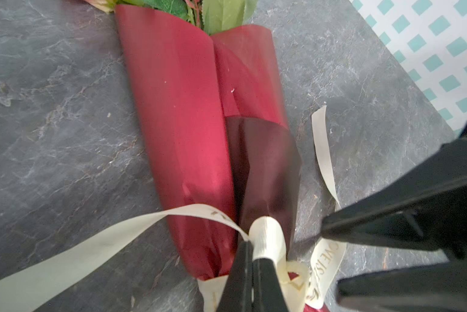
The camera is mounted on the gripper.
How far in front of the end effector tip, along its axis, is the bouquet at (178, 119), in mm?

Around 75 mm.

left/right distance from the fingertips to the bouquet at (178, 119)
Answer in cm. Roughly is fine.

5 cm left.

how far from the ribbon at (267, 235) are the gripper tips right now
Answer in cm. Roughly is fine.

Around 1 cm.

